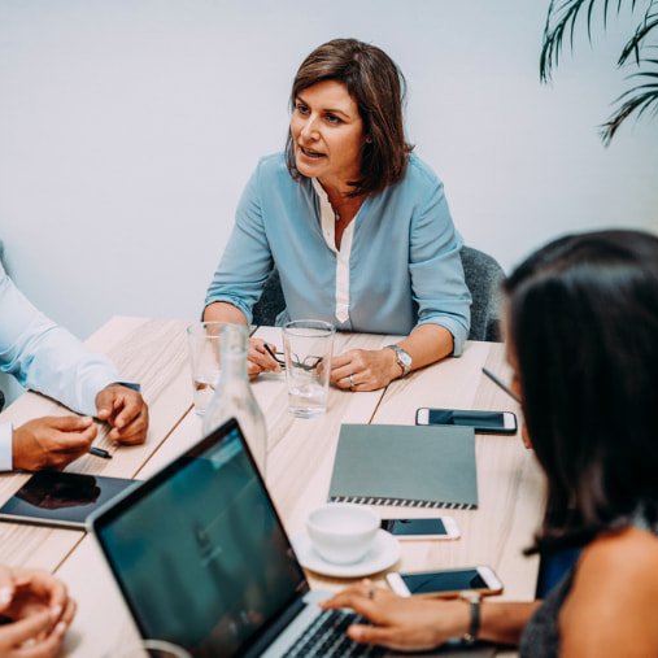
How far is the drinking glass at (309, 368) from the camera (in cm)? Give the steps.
Opposite edges: (308, 319), (308, 418)
True size across the view ~ 19.0 cm
Size in the image = 418 - 319 = 99 px
Focal length ~ 880 px
Depth = focal length * true size / size in the image = 880 * 19.0 / 99 = 168.9 cm
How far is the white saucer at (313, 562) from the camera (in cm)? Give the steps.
Opposite edges: (296, 555), (401, 553)
True size across the view ~ 14.7 cm
Size in the image = sqrt((401 - 296)**2 + (555 - 553)**2) = 105 px
Depth = focal length * true size / size in the image = 880 * 14.7 / 105 = 123.2 cm
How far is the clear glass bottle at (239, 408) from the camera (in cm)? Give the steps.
Opposite edges: (225, 324), (265, 475)
True size across the view ~ 23.6 cm
Size in the image = sqrt((265 - 225)**2 + (475 - 324)**2) = 156 px
Depth = focal length * true size / size in the image = 880 * 23.6 / 156 = 133.1 cm
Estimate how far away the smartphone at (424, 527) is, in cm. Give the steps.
Opposite edges: (381, 528), (457, 528)
True size across the view ~ 11.4 cm
Size in the image = 457 - 381 = 76 px
Depth = focal length * true size / size in the image = 880 * 11.4 / 76 = 132.0 cm
